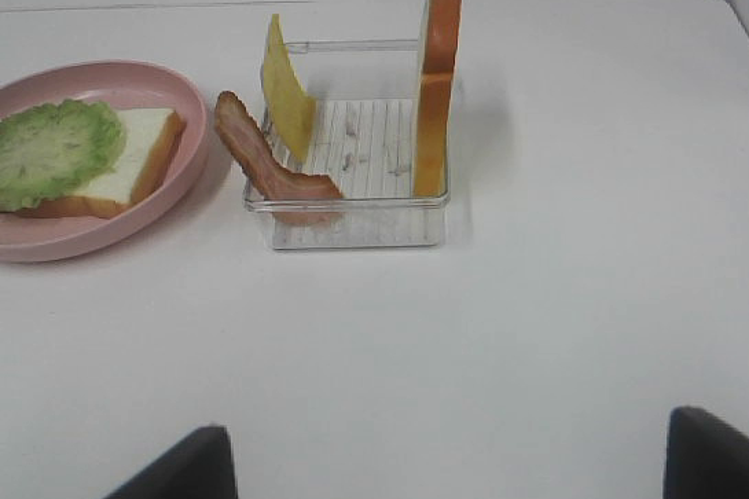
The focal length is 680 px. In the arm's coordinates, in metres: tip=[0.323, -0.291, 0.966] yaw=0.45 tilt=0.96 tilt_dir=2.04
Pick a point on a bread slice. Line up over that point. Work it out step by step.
Bread slice: pixel (117, 190)
Where the gripper would land: below the picture
Gap right in the picture ≈ -0.224 m
Gap up in the picture ≈ 0.284 m
Picture right, in the arm's axes = (cos(yaw), sin(yaw)) = (cos(0.45), sin(0.45)) = (0.900, 0.435)
Picture up, in the arm's axes = (-sin(yaw), cos(yaw)) = (-0.435, 0.900)
Move = gap right × picture right + gap up × picture up = -0.224 × (0.900, 0.435) + 0.284 × (-0.435, 0.900) = (-0.325, 0.158) m
New position = tip + move = (0.323, -0.291) + (-0.325, 0.158) = (-0.002, -0.133) m
Length of the move = √((-0.325)² + 0.158²) = 0.361 m
Lined up to begin with (within 0.02 m)? 0.361 ≥ 0.02, so no
